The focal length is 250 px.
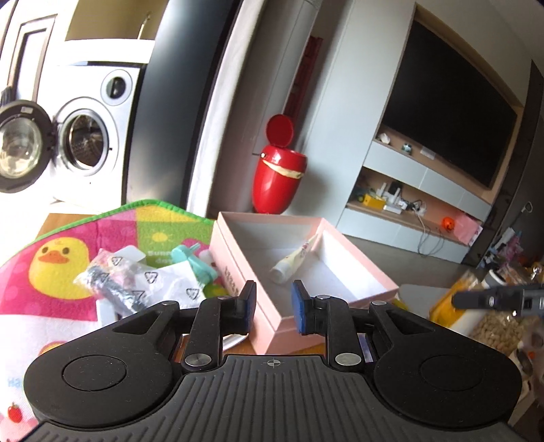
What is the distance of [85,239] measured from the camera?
0.296 m

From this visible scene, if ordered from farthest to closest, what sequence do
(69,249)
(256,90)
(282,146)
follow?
(282,146)
(256,90)
(69,249)

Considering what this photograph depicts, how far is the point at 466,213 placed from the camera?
2.111 meters

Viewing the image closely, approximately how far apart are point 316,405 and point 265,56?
1.455 meters

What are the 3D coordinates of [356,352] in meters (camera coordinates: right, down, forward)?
(0.024, 0.037, 0.064)

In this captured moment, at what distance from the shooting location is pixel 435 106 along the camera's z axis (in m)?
1.533

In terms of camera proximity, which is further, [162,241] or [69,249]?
[162,241]

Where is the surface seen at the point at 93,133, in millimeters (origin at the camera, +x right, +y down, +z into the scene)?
(-991, -505, 1085)

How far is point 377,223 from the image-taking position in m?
1.920

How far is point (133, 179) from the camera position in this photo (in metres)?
1.165

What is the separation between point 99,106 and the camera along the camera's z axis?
0.945 m

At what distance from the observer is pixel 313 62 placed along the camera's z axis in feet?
5.055

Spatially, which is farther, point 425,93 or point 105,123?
point 425,93

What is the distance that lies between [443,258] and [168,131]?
2629 millimetres

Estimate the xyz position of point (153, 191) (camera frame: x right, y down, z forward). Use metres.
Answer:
(-0.613, -0.170, 1.208)

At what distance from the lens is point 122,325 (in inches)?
2.77

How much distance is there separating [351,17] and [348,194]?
1288 millimetres

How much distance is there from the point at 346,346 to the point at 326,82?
168.4 cm

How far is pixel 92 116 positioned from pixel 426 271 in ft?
8.454

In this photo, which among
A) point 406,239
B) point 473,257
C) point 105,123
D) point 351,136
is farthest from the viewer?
point 473,257

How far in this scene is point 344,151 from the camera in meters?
1.633

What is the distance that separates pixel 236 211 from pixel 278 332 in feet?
4.506
